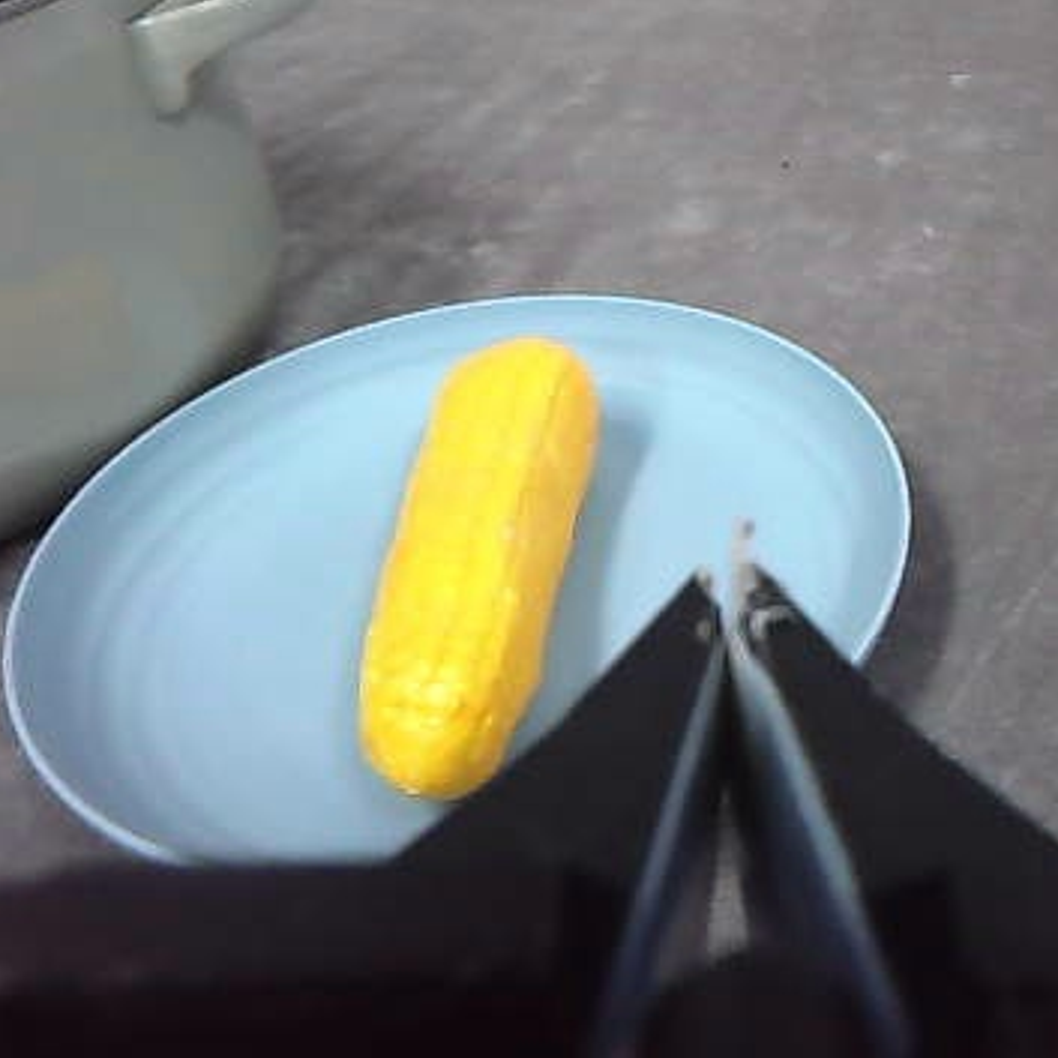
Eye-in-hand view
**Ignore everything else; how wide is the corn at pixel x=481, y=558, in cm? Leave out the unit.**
3.7

